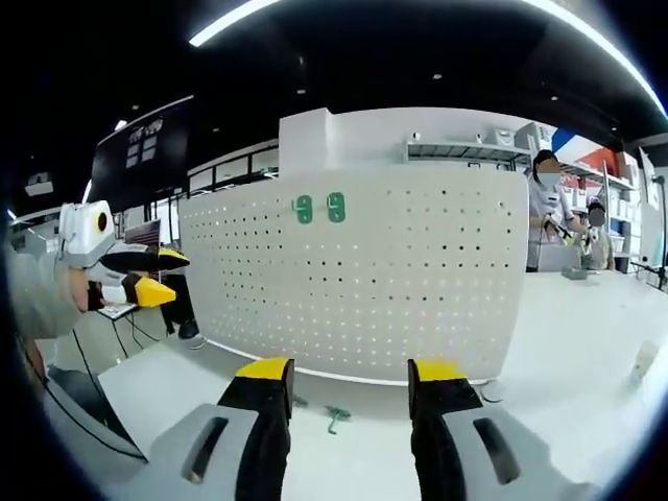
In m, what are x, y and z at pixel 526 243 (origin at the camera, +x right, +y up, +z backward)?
(0.271, 0.020, -0.251)

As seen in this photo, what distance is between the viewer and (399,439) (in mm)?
226

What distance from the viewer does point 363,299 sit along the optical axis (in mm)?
336

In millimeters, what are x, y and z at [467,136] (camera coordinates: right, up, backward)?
(1577, 1575, -2256)

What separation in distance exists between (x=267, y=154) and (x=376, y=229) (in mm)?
4047

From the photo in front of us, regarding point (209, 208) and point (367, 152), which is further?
point (367, 152)

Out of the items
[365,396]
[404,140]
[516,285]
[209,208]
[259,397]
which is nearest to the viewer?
[259,397]

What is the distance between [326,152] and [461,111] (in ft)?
6.424

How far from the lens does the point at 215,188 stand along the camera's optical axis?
402.8cm

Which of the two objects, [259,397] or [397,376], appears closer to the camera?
[259,397]

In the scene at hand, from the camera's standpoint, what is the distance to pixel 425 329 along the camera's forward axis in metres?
0.319

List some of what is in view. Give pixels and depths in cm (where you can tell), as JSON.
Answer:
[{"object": "tabletop", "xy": [585, 344]}, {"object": "loose green hook", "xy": [336, 416], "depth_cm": 27.4}, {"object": "pegboard", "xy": [418, 282], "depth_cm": 30.8}]

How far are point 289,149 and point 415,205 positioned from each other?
2930 mm

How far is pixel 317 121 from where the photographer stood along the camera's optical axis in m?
2.539

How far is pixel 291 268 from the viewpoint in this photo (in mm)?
358

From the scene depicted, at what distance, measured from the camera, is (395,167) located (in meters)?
0.284

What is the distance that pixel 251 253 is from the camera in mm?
377

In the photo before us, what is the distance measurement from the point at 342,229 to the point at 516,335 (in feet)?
1.719
